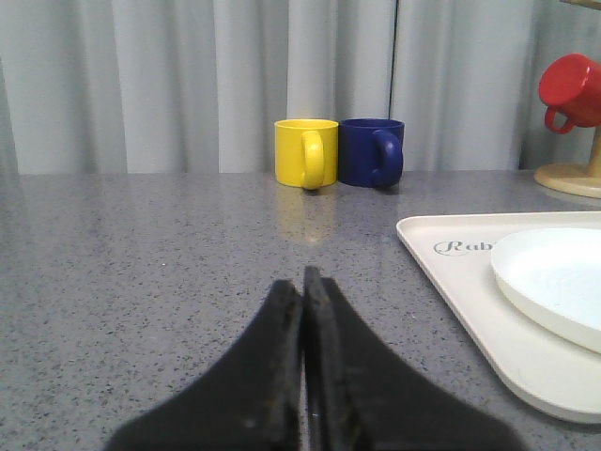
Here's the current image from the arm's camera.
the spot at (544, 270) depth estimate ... 37.2 cm
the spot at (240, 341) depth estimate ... 8.5 cm
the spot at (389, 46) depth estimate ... 65.2 cm
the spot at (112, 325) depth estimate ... 30.0 cm
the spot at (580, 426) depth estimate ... 22.0 cm
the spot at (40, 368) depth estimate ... 25.9 cm
